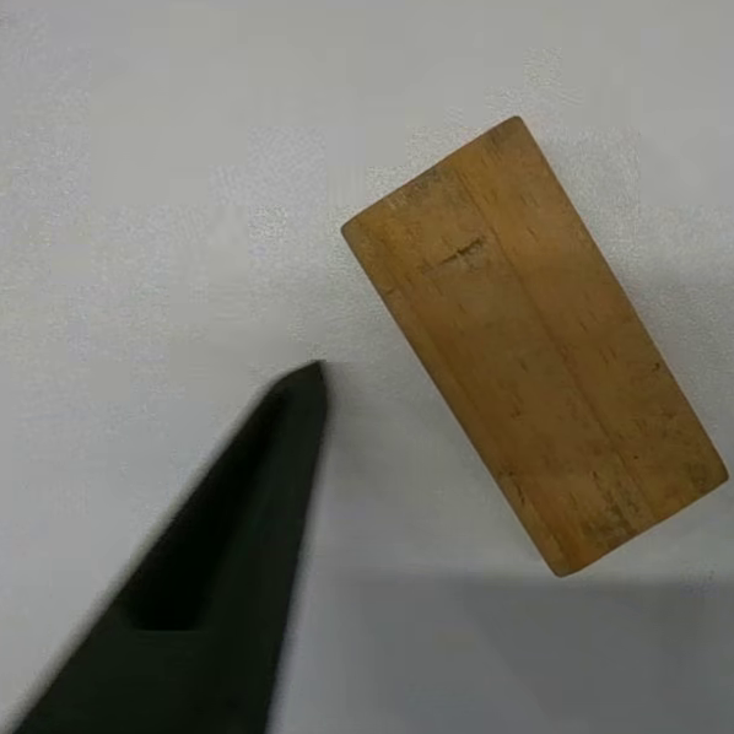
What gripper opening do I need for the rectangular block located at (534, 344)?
about 3.4 centimetres
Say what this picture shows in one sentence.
A brown wooden block lies at an angle on a pale surface, with the dark, pointed tip of a gripper finger to its lower left.
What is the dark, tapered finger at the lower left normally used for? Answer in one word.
Gripping
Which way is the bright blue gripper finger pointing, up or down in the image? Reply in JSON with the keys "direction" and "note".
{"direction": "up", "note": "The gripper finger is black, not bright blue."}
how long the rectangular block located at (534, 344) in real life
about 6.8 centimetres
